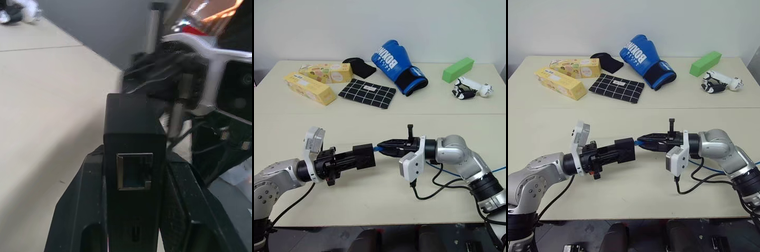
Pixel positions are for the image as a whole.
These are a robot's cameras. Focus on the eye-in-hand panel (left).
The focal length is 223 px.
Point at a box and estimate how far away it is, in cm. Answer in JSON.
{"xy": [132, 167], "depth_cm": 7.4}
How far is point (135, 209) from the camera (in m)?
0.079
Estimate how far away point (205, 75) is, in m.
0.157
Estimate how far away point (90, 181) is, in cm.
7.1
